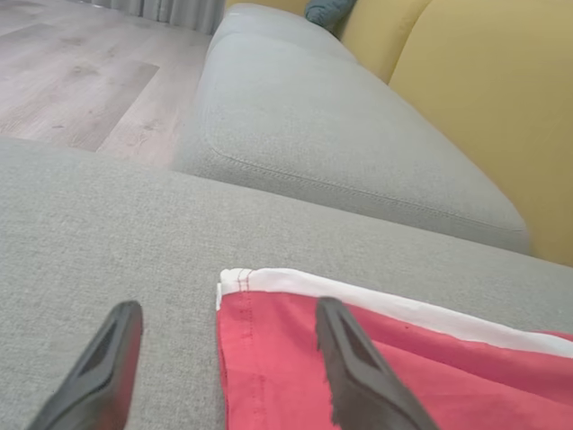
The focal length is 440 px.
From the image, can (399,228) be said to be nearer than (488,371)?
No

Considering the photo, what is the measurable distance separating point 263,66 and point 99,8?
9.318 feet

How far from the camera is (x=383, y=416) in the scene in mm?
73

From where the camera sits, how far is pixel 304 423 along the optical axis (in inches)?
7.63

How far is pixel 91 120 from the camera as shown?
4.712 feet

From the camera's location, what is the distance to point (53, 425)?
0.062 metres

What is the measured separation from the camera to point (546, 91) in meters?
0.872

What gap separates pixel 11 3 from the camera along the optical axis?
8.614ft

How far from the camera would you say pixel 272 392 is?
199mm

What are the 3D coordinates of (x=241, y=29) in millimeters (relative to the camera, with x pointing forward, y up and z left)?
(1652, 659, 166)

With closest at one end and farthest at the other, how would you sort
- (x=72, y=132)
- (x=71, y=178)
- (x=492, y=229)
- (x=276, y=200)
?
(x=71, y=178) → (x=276, y=200) → (x=492, y=229) → (x=72, y=132)

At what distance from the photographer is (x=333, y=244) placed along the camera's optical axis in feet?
1.250

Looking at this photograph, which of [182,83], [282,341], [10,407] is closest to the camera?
[10,407]

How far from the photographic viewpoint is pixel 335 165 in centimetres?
65.8

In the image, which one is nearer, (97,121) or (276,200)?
(276,200)

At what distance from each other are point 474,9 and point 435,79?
17.9 cm

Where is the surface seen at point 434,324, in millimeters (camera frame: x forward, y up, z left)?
(255, -62, -83)

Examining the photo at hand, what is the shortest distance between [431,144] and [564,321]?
1.805 ft

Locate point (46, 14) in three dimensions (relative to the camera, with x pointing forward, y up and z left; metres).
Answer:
(2.612, 1.211, 1.439)

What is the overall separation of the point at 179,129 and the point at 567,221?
1.241 m

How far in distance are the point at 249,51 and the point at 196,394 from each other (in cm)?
113.1

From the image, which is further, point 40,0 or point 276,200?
point 40,0

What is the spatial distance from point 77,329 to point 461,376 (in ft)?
0.678
